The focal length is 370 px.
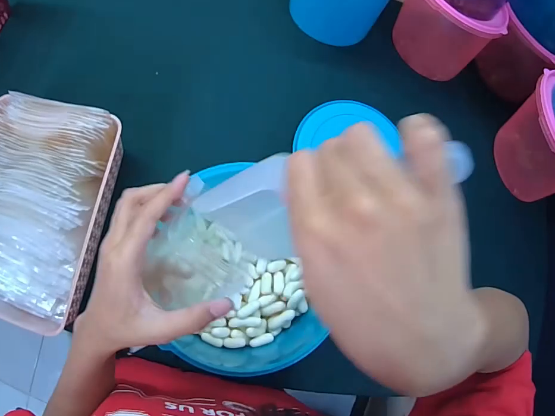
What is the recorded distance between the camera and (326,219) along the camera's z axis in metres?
0.131

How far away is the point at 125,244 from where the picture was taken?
0.210 meters

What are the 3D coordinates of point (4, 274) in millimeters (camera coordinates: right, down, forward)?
(-363, 108, 393)

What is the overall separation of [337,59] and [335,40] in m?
0.131

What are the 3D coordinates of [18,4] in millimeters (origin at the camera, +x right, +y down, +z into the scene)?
(-517, -409, 519)

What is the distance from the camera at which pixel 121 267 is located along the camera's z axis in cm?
20.7

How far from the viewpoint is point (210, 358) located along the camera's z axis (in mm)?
400

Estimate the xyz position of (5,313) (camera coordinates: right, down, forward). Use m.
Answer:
(-0.341, 0.156, 0.366)

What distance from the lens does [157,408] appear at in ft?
0.776

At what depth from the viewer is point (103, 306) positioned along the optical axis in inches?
8.51

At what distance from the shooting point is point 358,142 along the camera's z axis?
0.461 feet

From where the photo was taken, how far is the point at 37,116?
0.410 meters

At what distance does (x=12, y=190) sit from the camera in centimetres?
39.3
